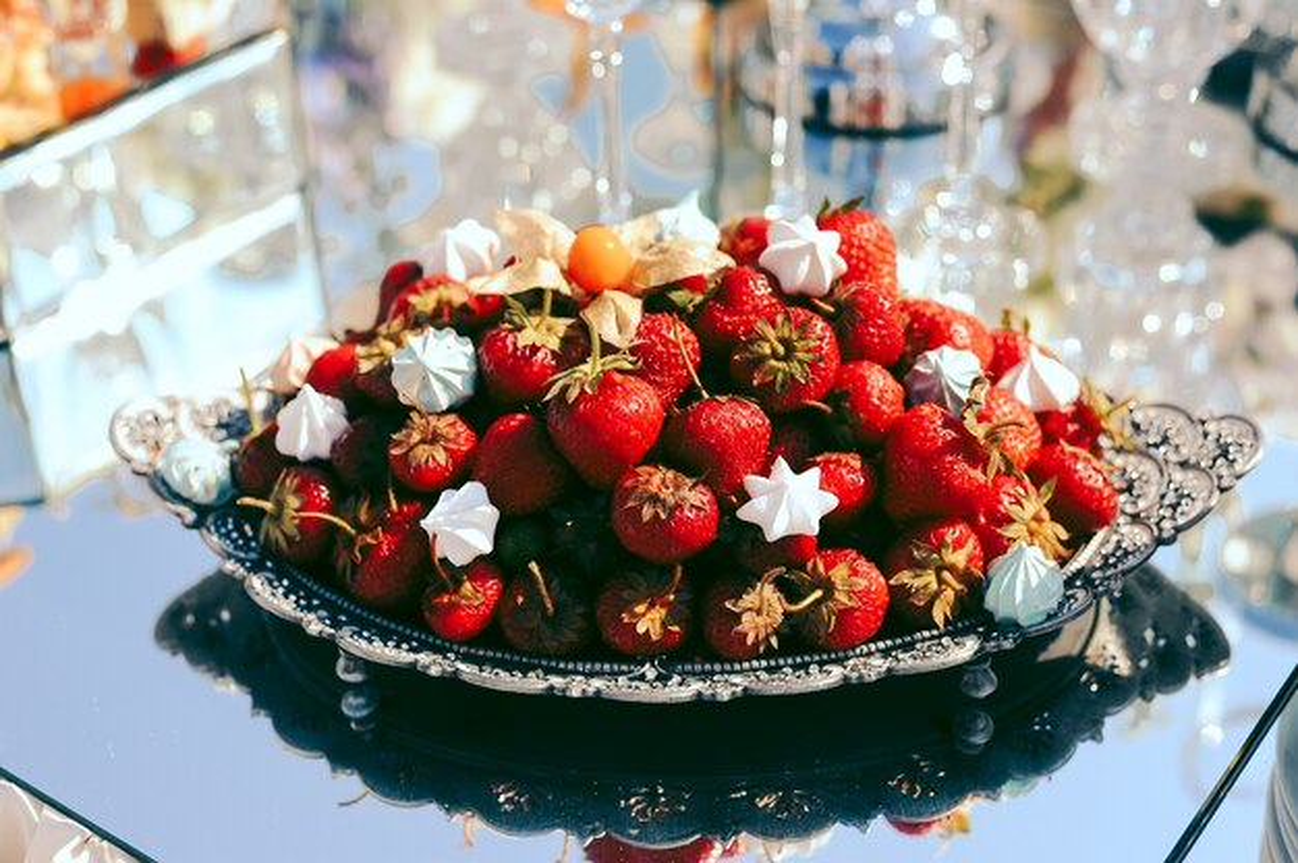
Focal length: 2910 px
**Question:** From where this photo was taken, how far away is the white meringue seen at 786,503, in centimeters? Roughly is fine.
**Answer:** Roughly 90 cm

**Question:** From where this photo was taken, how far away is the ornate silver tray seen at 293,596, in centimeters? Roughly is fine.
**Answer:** Roughly 94 cm

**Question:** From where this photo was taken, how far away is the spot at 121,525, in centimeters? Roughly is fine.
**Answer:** Roughly 109 cm

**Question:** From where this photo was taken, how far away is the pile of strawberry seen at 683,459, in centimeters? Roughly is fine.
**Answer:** Roughly 91 cm

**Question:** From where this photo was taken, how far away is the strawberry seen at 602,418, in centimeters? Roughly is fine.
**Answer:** Roughly 90 cm

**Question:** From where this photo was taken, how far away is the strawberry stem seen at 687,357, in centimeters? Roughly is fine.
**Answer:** Roughly 92 cm

